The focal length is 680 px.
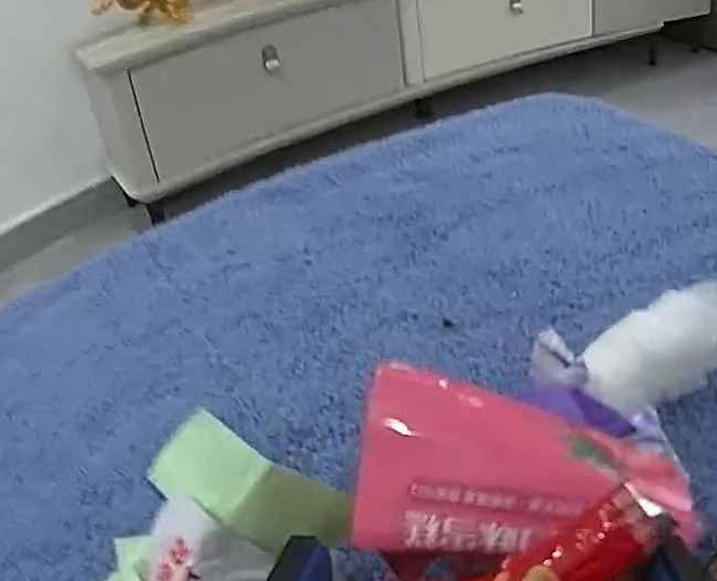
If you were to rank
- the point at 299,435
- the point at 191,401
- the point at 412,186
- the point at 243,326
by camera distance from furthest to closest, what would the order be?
the point at 412,186
the point at 243,326
the point at 191,401
the point at 299,435

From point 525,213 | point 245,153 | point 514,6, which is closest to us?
point 525,213

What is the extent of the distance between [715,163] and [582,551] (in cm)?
30.6

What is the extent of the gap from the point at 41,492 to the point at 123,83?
107.1 centimetres

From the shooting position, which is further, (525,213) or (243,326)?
(525,213)

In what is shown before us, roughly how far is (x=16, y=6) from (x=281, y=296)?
1301 mm

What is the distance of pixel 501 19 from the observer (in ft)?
4.997

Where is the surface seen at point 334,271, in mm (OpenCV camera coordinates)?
(-11, -9, 299)

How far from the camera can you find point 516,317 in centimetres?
25.2

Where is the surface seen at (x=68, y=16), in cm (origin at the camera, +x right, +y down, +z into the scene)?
(-63.3, -58.7, 127.7)

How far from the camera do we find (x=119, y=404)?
25.5 cm

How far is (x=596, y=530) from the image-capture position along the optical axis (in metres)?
0.095

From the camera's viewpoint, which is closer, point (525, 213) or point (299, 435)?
point (299, 435)

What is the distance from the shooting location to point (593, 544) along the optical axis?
0.095 metres

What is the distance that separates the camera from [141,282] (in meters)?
0.324

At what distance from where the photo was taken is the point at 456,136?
1.285ft

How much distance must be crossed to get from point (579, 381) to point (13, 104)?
146.8 centimetres

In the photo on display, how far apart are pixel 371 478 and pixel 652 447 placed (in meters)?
0.063

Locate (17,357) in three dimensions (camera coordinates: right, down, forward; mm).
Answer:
(-164, 27, 295)

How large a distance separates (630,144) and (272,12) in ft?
3.404

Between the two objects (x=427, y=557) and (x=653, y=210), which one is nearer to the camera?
(x=427, y=557)

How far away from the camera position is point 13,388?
0.911 ft

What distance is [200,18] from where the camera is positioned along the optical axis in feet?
4.074
